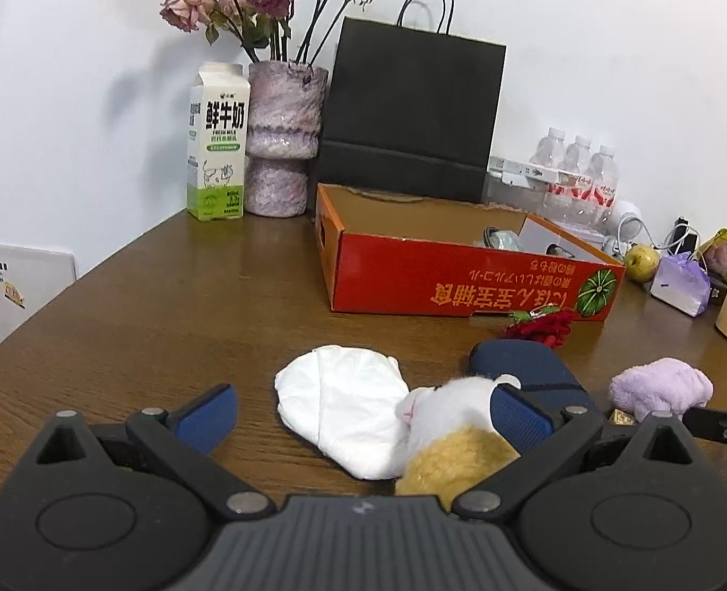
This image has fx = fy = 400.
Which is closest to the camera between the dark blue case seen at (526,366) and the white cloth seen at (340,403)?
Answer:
the white cloth
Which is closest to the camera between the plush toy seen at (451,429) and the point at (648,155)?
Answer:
the plush toy seen at (451,429)
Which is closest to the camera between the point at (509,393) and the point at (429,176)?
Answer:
the point at (509,393)
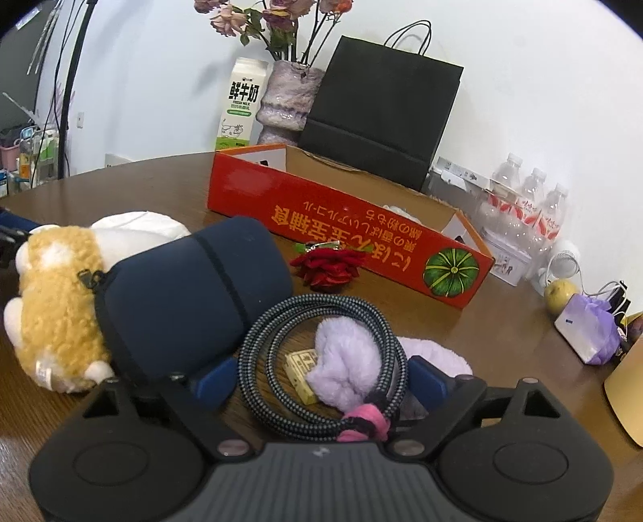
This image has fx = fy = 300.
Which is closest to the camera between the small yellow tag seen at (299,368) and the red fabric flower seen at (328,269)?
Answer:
the small yellow tag
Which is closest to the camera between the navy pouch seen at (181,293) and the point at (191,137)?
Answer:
the navy pouch seen at (181,293)
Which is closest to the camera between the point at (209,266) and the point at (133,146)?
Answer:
the point at (209,266)
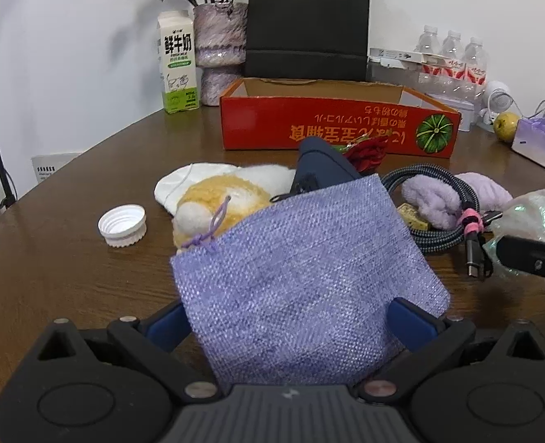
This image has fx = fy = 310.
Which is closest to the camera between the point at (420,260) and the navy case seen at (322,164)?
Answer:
the point at (420,260)
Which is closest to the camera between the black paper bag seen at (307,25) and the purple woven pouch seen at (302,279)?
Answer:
the purple woven pouch
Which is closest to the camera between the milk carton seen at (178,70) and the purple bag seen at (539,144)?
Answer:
the purple bag
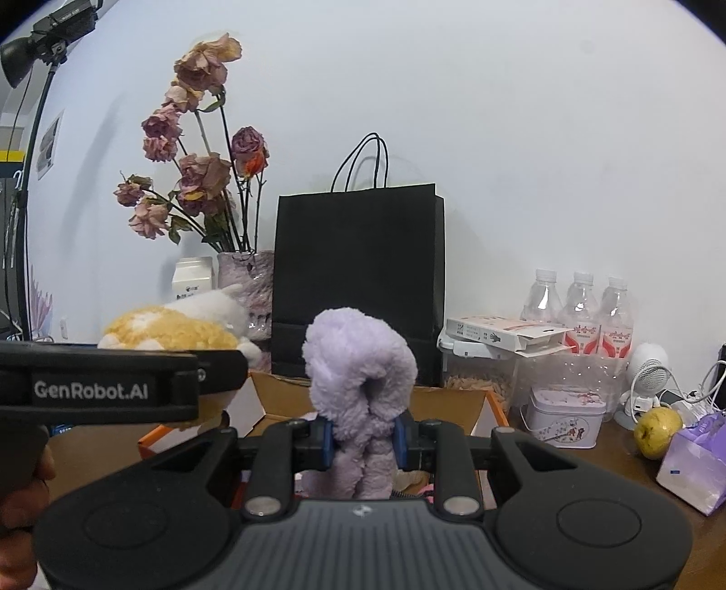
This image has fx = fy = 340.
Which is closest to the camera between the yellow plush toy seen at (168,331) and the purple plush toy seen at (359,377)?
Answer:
the purple plush toy
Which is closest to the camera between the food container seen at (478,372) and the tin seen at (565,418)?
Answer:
the tin
